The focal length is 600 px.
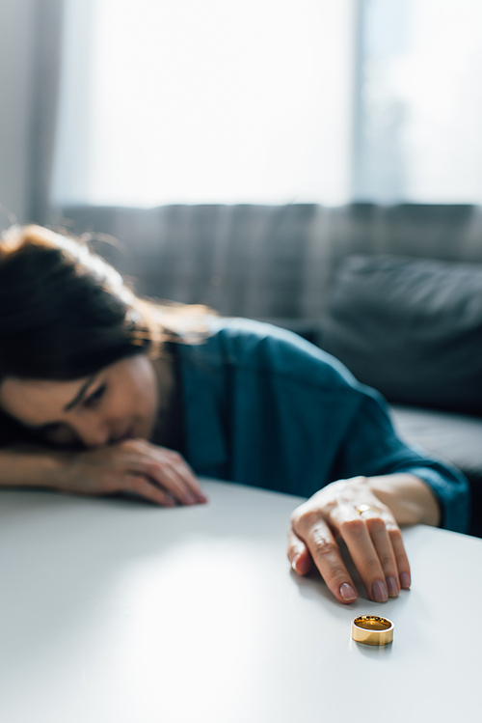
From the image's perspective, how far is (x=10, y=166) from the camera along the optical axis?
279 cm

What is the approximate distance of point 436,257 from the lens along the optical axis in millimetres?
2064

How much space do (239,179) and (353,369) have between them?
0.97 m

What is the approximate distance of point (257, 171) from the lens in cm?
229

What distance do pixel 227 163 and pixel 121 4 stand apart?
877mm

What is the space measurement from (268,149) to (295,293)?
1.79 feet

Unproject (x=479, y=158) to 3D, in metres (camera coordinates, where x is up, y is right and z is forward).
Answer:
(0.63, 0.75, 1.89)

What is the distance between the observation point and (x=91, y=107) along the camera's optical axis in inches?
106

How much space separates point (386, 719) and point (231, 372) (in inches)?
28.7

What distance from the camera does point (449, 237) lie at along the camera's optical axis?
202 cm

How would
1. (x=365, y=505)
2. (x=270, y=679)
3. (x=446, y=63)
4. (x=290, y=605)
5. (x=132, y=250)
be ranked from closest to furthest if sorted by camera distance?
(x=270, y=679) < (x=290, y=605) < (x=365, y=505) < (x=446, y=63) < (x=132, y=250)

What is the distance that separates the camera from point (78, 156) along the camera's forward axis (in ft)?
8.95

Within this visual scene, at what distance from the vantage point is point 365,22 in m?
2.05

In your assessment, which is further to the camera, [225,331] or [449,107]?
[449,107]

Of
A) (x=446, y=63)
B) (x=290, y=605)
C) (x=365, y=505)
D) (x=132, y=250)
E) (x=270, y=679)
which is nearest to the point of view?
(x=270, y=679)

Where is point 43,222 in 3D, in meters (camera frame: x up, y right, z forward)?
(0.65, -0.93, 2.85)

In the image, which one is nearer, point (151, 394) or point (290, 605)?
point (290, 605)

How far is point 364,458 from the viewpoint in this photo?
88 centimetres

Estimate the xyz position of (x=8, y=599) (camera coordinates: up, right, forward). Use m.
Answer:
(-0.19, -0.19, 0.49)

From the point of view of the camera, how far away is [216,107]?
2346mm

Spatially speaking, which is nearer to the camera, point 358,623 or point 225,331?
point 358,623

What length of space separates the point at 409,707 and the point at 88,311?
0.65 m

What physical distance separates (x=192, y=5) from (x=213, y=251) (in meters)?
0.95
